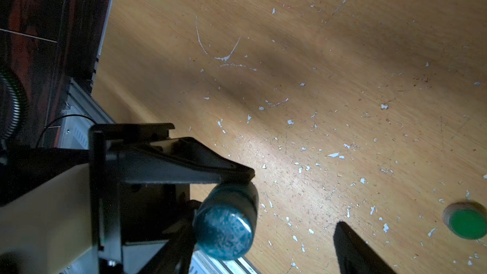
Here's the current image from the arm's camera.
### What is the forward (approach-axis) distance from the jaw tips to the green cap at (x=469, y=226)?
0.069 m

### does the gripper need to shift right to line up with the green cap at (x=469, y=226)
yes

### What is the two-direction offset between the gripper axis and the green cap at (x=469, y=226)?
right: 0.220 m and down: 0.084 m

